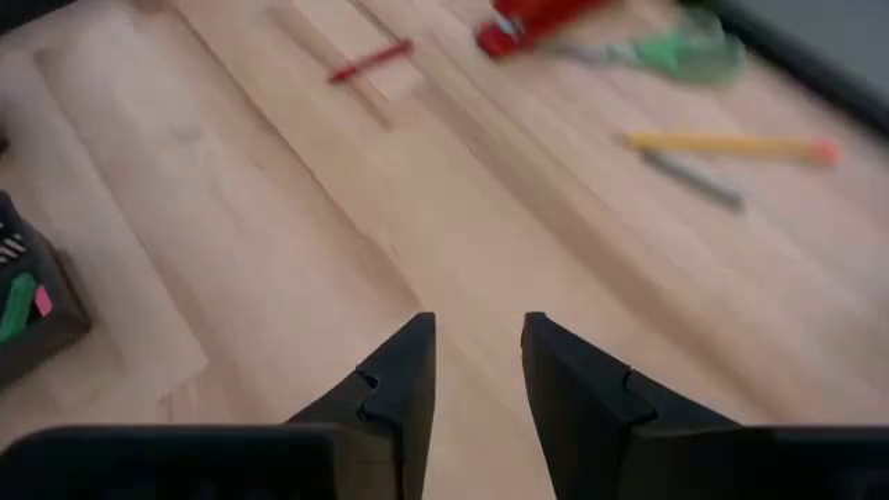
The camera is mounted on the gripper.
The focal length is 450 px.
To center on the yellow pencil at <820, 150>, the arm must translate right.
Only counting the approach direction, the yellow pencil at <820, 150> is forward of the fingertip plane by 282 mm.
